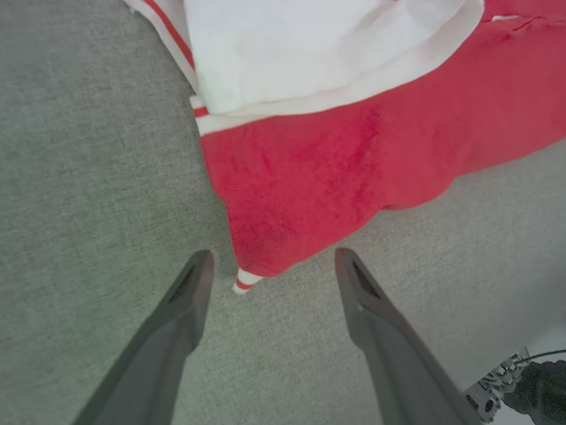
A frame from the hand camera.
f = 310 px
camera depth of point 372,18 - 14.2 centimetres.
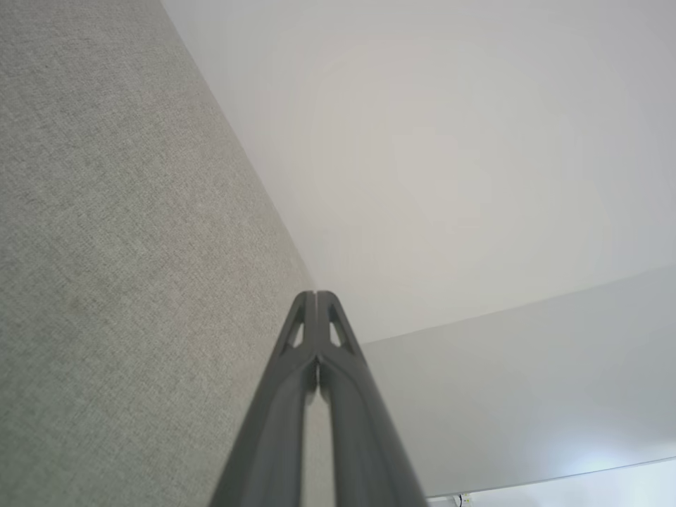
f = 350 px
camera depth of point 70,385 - 14.2 centimetres.
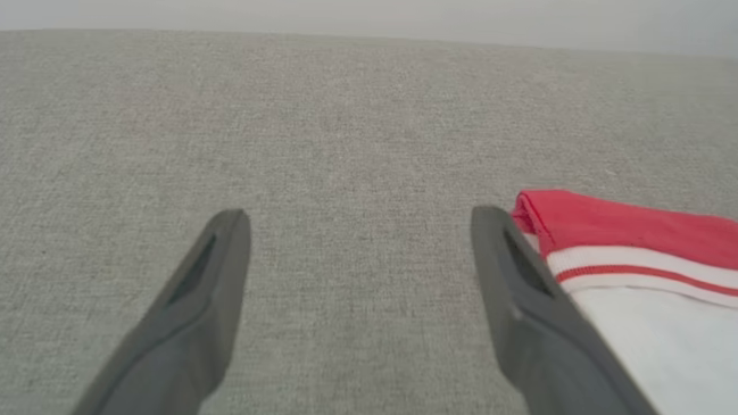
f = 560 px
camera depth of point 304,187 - 25.2 centimetres.
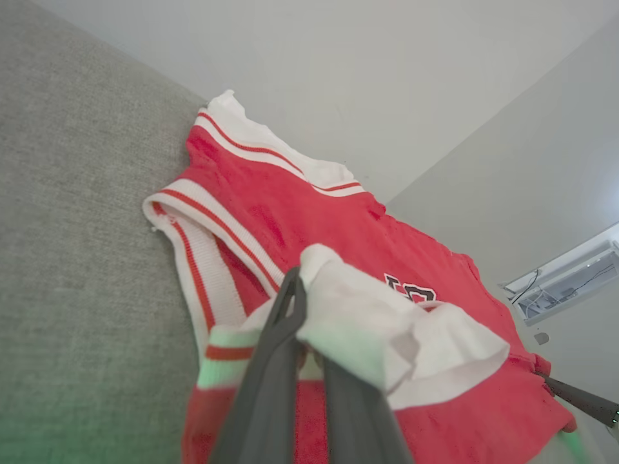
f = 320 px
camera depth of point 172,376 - 10.0 centimetres.
